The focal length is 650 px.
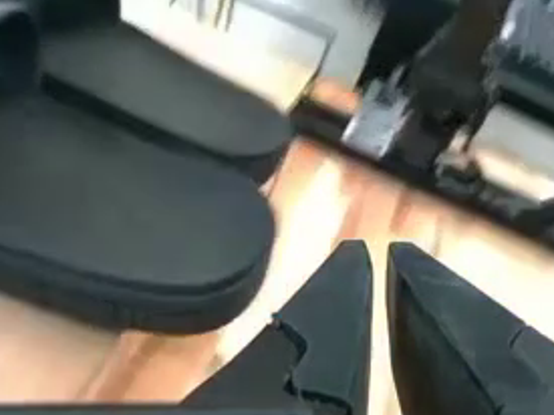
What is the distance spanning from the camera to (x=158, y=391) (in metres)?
0.414

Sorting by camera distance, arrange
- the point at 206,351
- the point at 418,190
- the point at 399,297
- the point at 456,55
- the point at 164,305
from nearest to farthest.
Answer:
the point at 399,297
the point at 164,305
the point at 206,351
the point at 456,55
the point at 418,190

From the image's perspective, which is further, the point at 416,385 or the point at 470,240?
the point at 470,240

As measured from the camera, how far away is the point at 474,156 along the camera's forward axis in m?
0.719

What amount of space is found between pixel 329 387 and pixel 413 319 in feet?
0.083

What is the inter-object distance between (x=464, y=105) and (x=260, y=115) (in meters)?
0.324

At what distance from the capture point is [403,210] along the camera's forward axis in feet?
2.191

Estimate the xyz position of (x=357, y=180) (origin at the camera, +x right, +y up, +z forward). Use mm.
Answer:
(86, 29, 684)

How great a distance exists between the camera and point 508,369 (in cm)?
6.4

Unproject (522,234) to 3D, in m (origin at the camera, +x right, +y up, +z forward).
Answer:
(0.269, -0.030, 0.701)

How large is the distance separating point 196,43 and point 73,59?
0.481 meters

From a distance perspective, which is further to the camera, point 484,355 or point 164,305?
point 164,305

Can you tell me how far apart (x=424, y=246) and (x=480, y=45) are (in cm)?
19.7

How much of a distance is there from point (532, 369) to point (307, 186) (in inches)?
22.99

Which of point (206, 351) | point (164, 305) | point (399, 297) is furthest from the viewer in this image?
point (206, 351)

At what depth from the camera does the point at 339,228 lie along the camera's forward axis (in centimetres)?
60.9

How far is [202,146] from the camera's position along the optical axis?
32.3 centimetres

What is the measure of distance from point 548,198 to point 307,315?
736 millimetres

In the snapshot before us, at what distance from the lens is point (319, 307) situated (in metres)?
0.080

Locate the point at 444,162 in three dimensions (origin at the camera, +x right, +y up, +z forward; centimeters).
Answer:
(18.6, 5.0, 71.1)

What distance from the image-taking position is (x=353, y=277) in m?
0.089

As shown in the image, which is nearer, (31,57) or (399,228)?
(31,57)

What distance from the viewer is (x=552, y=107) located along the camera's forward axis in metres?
0.932
